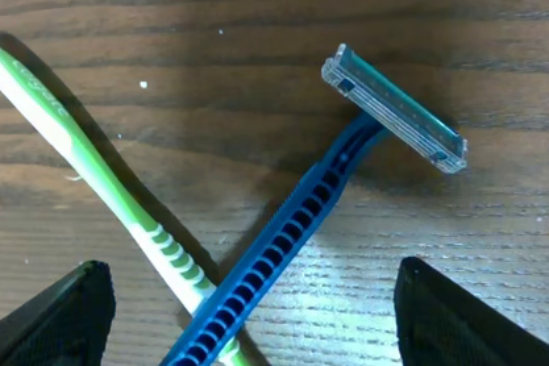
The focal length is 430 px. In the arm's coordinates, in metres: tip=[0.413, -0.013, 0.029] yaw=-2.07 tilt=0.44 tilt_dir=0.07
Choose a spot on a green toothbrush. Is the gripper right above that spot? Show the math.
Green toothbrush: pixel (21, 87)
Where the gripper would land: (262, 241)
Gap right in the picture ≈ -0.086 m
Gap up in the picture ≈ 0.043 m
Picture right, in the arm's axes = (cos(yaw), sin(yaw)) = (cos(-2.07), sin(-2.07)) = (-0.479, -0.878)
Picture up, in the arm's axes = (-sin(yaw), cos(yaw)) = (0.878, -0.479)
Move = gap right · picture right + gap up · picture up = -0.086 · (-0.479, -0.878) + 0.043 · (0.878, -0.479) = (0.079, 0.055) m
New position = tip + move = (0.413, -0.013) + (0.079, 0.055) = (0.492, 0.042) m
Length of the move = √(0.079² + 0.055²) = 0.096 m
Lined up (within 0.02 m)? 0.096 ≥ 0.02, so no
